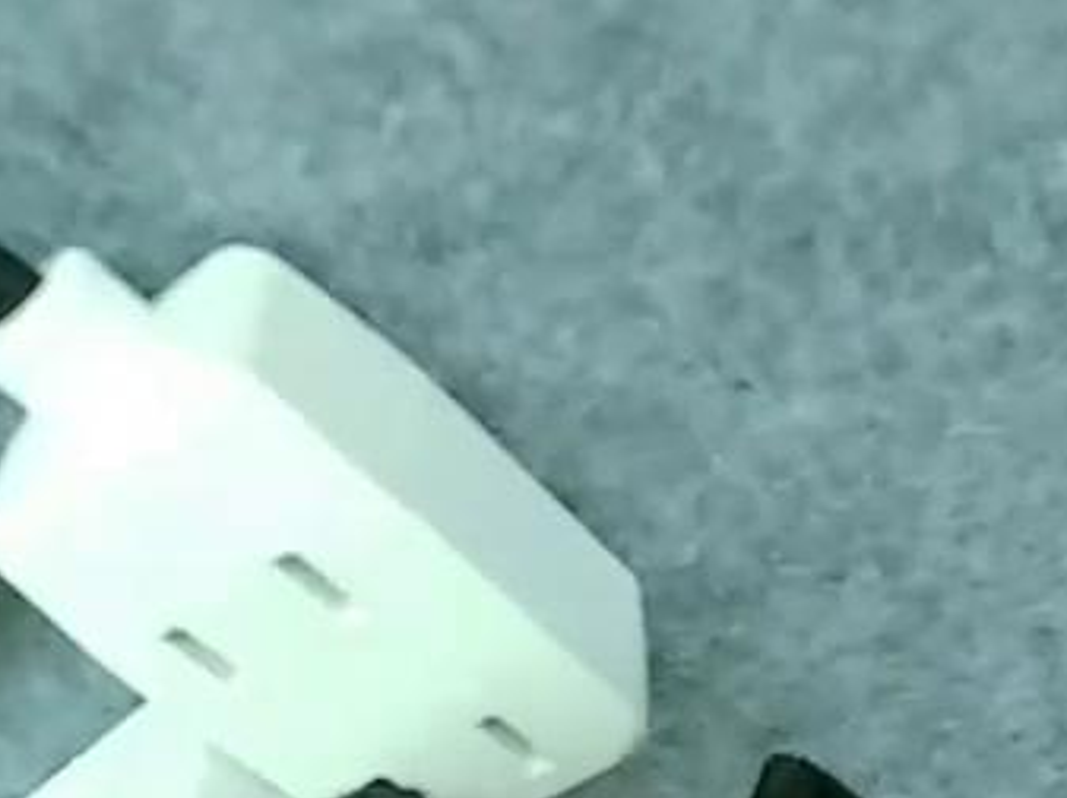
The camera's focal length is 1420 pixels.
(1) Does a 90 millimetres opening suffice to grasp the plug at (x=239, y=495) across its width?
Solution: Yes
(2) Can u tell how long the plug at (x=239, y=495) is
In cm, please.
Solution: Best guess, 7.6 centimetres.
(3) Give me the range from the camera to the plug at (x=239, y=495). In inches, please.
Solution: 5.2 inches or so.
